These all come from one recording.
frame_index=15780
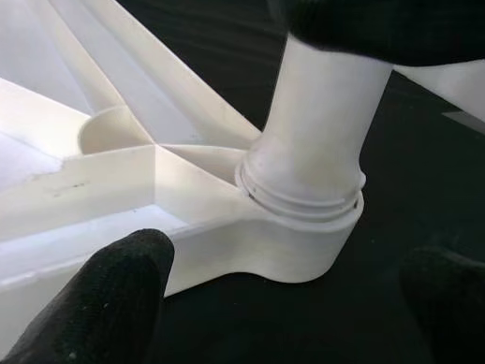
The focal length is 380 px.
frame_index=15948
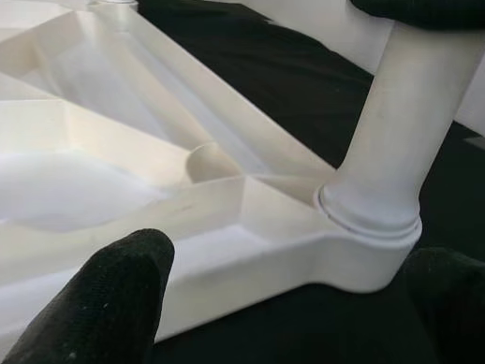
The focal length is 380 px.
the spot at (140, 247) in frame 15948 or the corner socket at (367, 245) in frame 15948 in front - the spot at (140, 247) in frame 15948
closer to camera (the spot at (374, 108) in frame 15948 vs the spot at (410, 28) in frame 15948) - the spot at (410, 28) in frame 15948
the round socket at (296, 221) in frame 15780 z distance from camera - 0.156 metres
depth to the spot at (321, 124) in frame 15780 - 0.136 metres
